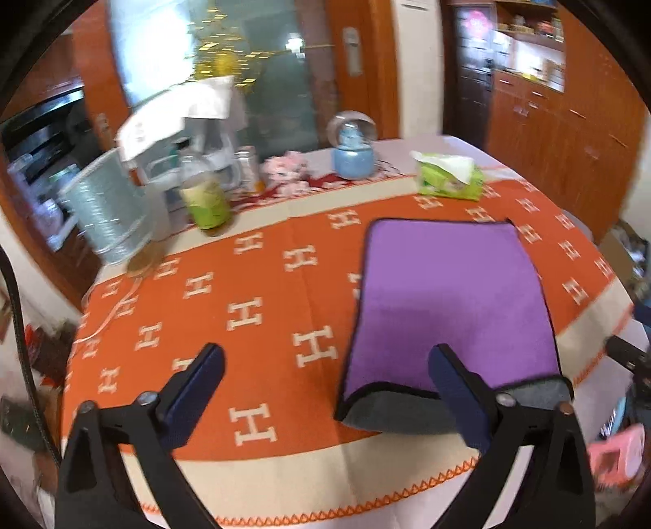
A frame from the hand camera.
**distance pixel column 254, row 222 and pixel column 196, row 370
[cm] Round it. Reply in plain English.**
The straight-line distance between pixel column 254, row 222 and pixel column 196, row 370 is 42 centimeters.

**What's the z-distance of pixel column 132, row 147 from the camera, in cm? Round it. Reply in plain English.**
Pixel column 132, row 147 appears at a camera distance of 39 centimeters.

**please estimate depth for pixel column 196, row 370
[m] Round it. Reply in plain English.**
In this image, the depth of pixel column 196, row 370 is roughly 0.09 meters.

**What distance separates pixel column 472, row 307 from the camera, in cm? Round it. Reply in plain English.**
From the lens, pixel column 472, row 307 is about 28 centimeters away.

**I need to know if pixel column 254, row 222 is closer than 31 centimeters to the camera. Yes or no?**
No.

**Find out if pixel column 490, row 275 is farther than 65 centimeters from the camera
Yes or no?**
No.

